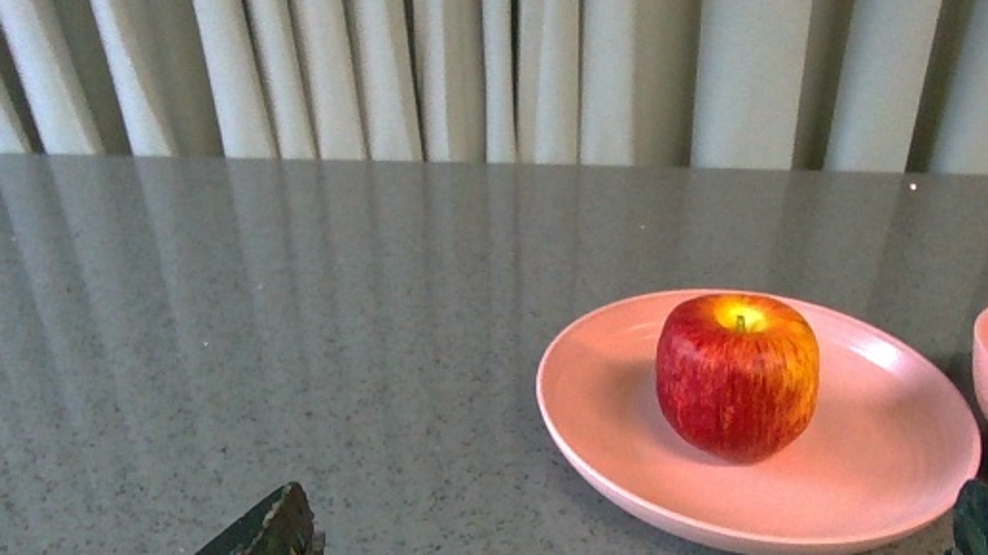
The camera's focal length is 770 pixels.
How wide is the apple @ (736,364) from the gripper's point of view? 2.6 inches
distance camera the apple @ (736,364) 11.9 inches
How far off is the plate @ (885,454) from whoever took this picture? 13.5 inches
